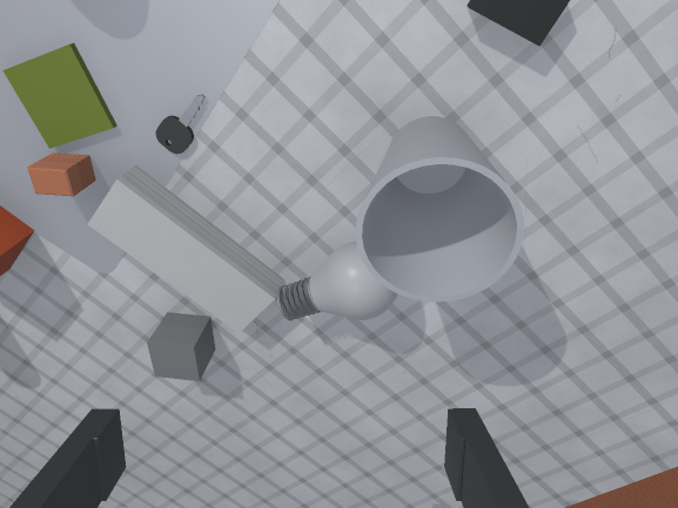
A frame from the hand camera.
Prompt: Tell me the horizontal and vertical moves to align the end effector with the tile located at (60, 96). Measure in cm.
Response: Left by 15.6 cm, then up by 11.1 cm.

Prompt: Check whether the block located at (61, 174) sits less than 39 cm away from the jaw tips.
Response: Yes.

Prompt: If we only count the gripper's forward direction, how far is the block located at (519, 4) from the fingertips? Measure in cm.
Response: 13.6 cm.

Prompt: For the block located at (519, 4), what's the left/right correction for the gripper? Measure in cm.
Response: Right by 10.8 cm.

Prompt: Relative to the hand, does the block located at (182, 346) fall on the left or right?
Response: Left.

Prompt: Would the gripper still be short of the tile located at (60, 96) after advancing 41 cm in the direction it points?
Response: No.

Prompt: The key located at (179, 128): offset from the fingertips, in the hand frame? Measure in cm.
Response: Left by 8.1 cm, then up by 9.1 cm, then forward by 19.3 cm.

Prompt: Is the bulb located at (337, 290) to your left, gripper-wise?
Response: No.

